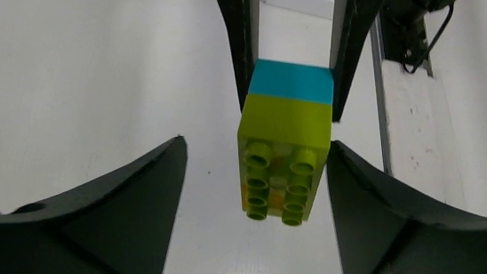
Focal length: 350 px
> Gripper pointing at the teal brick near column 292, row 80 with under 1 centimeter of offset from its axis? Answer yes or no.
no
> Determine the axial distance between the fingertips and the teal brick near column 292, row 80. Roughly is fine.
1 centimeter.
